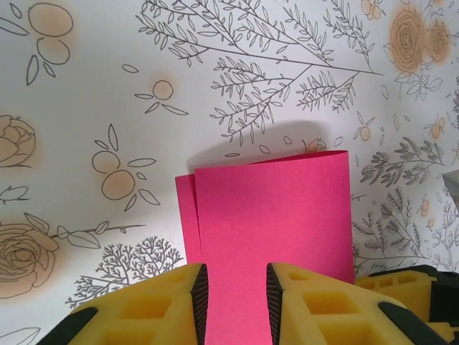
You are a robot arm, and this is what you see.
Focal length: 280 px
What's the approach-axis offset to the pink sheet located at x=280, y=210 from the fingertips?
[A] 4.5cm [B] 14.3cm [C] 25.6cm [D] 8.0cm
[A]
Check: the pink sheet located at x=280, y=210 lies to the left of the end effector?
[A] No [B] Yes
[A]
